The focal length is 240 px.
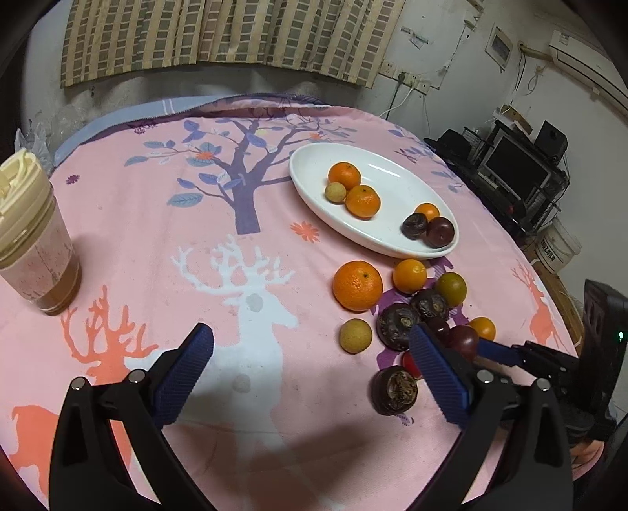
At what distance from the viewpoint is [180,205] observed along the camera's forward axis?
0.23 metres

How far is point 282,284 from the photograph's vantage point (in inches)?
8.13

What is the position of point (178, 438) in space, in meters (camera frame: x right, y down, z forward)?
(-0.083, 0.113, 0.104)

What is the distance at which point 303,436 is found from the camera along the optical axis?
128 mm

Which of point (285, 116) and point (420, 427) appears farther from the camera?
point (285, 116)

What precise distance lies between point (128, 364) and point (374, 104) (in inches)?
52.70

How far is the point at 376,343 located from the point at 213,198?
0.23m

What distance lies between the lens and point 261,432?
124mm

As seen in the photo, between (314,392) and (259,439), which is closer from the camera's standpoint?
(259,439)

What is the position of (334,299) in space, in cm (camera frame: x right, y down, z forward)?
(2.1, 3.6, 20.9)

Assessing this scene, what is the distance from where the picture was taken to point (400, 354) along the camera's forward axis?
0.620ft

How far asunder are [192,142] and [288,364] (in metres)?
0.36

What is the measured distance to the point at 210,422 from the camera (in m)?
0.12

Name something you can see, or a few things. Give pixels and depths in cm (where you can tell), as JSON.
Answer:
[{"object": "white oval plate", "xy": [392, 173], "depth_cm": 39.8}, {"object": "large orange", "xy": [357, 285], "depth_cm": 19.3}, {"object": "monitor", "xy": [514, 165]}, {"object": "pink drink", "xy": [35, 244]}]

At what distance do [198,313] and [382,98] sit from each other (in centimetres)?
129.5

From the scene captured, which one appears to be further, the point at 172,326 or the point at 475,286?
the point at 475,286

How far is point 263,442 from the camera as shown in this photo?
0.12 metres

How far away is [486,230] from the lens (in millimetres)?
392
